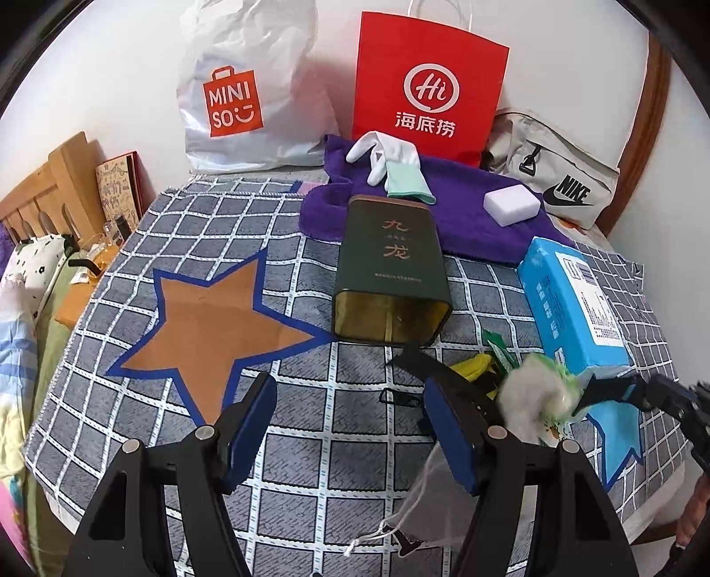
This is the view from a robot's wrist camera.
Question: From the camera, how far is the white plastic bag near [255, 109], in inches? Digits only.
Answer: 11

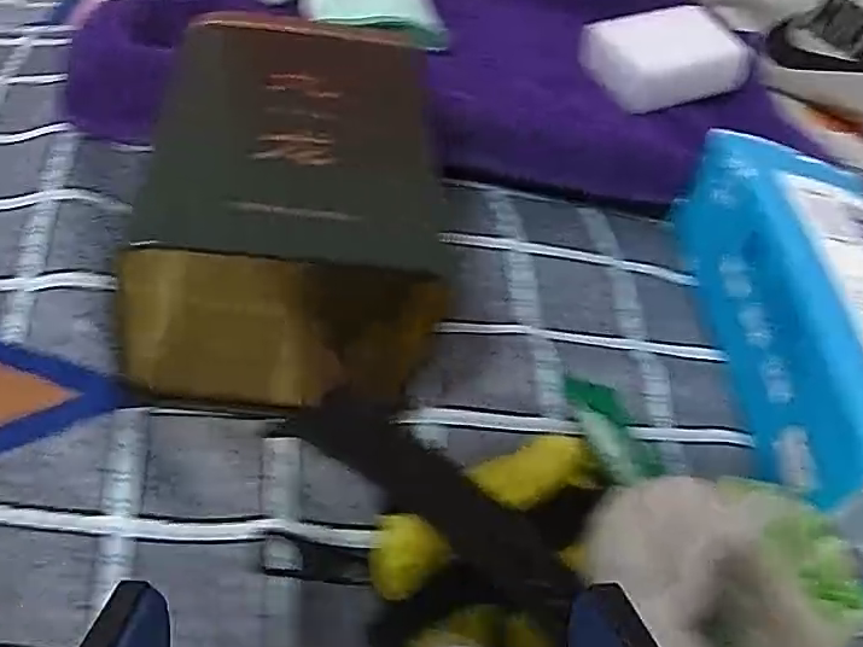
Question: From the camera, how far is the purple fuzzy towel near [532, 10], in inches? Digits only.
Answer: 16

